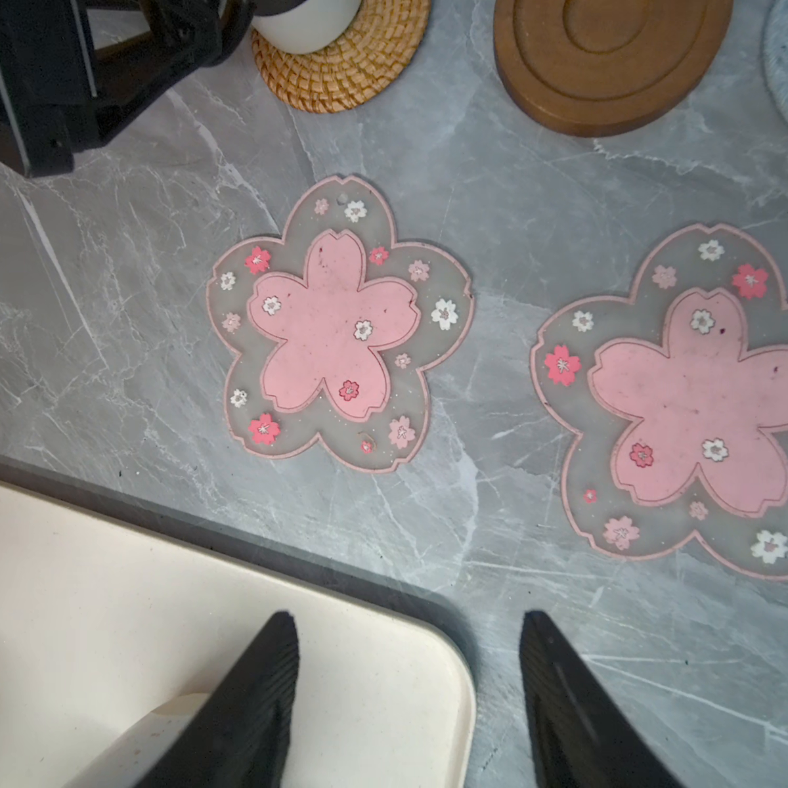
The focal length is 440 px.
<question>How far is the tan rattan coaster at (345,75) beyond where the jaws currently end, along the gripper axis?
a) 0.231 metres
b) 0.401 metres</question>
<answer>a) 0.231 metres</answer>
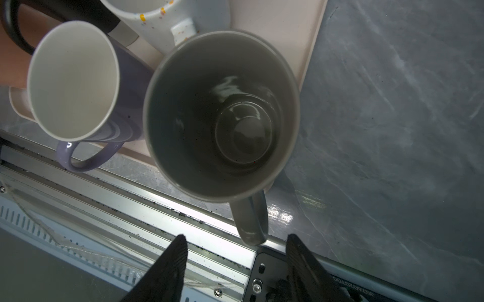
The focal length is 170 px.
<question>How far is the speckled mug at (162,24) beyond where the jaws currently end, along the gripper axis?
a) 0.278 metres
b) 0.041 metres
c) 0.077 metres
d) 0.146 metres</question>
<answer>c) 0.077 metres</answer>
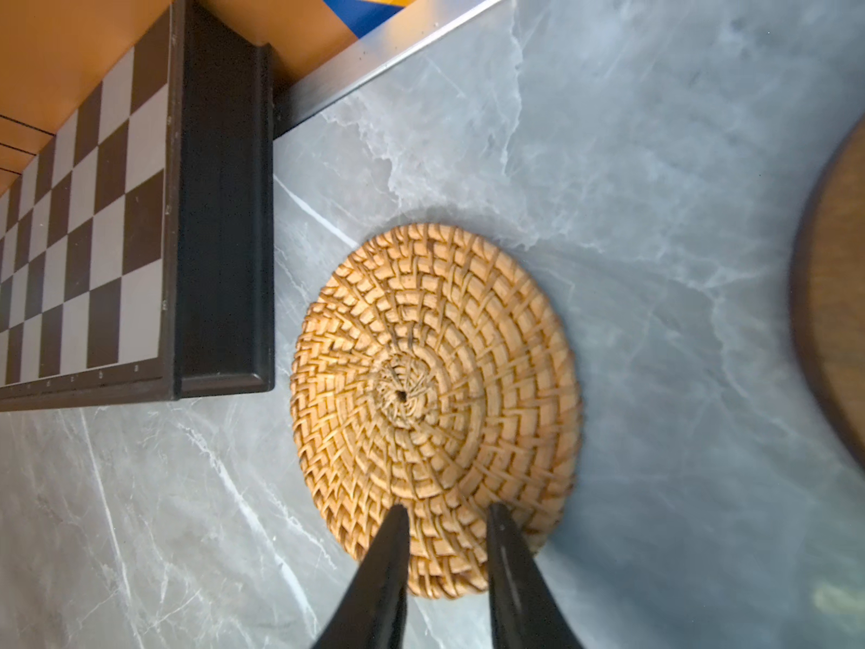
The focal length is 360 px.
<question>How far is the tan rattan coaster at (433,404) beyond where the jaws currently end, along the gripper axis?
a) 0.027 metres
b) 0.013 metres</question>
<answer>a) 0.027 metres</answer>
